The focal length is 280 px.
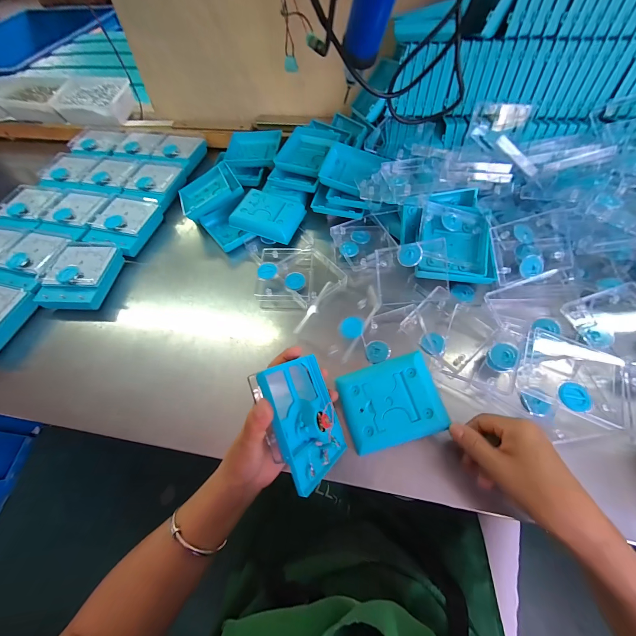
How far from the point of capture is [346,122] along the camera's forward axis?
56.7cm

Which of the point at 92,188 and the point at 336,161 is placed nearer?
the point at 336,161

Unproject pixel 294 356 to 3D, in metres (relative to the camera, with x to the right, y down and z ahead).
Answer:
(-0.027, 0.044, 0.315)

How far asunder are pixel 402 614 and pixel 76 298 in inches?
21.83

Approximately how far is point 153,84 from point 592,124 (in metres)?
0.882

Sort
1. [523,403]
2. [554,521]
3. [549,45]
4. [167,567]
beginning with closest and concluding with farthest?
[554,521] → [167,567] → [523,403] → [549,45]

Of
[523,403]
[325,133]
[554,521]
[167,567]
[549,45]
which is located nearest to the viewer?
[554,521]

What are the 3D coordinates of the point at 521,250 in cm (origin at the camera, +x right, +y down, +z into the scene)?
(31.1, -10.3, 42.0)

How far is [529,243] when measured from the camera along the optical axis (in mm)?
413

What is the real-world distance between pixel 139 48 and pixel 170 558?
3.006 ft

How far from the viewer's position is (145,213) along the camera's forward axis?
50.7cm

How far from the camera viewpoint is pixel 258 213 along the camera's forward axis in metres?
0.475

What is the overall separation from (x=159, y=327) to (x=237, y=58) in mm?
556

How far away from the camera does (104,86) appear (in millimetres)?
660

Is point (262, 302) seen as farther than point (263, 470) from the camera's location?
Yes

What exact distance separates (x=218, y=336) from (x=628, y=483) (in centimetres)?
53.8

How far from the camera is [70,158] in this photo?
0.608 m

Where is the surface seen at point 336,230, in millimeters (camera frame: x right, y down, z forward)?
(32, -153, 484)

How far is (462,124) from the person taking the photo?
45.4 cm

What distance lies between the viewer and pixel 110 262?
0.456 metres

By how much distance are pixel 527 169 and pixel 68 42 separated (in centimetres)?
156.9

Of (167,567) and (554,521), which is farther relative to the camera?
(167,567)

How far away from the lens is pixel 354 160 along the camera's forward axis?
0.506 m
